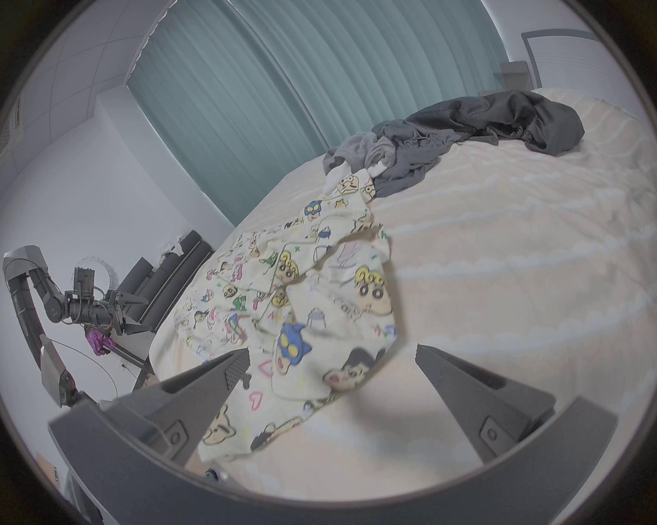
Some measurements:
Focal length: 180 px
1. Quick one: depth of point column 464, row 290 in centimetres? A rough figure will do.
13cm
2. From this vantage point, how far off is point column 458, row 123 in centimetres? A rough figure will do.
29cm
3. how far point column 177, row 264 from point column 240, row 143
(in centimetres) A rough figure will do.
143cm
